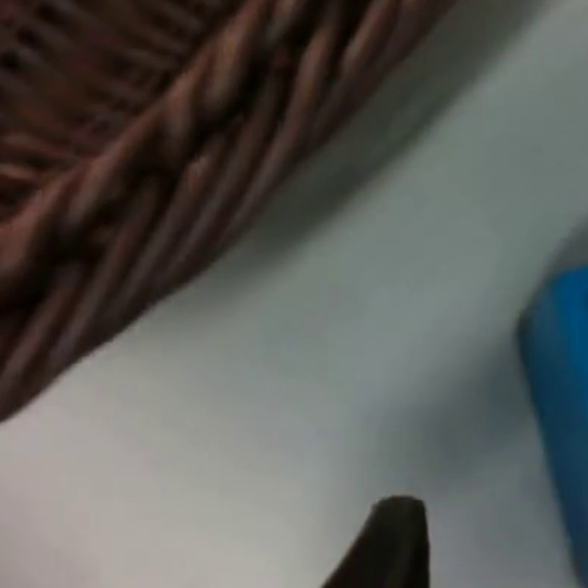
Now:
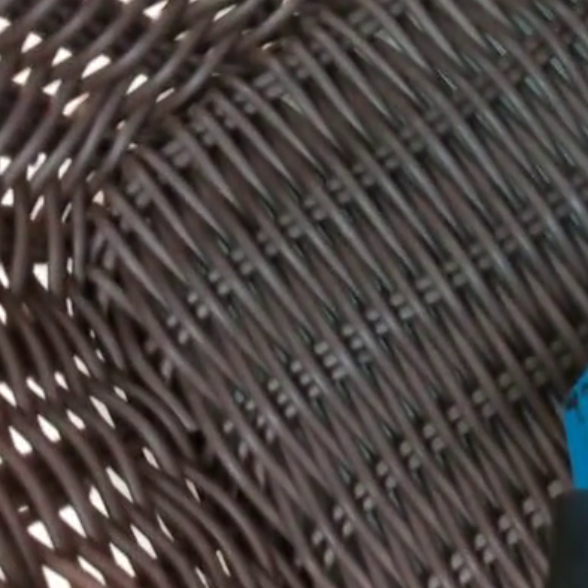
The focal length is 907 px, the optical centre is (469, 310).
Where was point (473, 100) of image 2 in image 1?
out of view
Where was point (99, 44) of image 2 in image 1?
out of view
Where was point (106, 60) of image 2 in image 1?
out of view
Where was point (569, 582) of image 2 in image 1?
on the gripper
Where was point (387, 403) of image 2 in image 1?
out of view
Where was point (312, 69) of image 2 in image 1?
out of view
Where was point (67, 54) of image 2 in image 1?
out of view
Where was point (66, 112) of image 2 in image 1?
out of view
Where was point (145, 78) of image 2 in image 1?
out of view
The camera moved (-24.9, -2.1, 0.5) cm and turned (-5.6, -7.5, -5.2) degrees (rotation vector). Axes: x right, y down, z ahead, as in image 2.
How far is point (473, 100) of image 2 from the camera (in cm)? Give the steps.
Match in image 1: out of view, so can't triangulate
Estimated depth: about 16.6 cm
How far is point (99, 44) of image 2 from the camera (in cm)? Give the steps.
Match in image 1: out of view, so can't triangulate
Estimated depth: about 15.7 cm
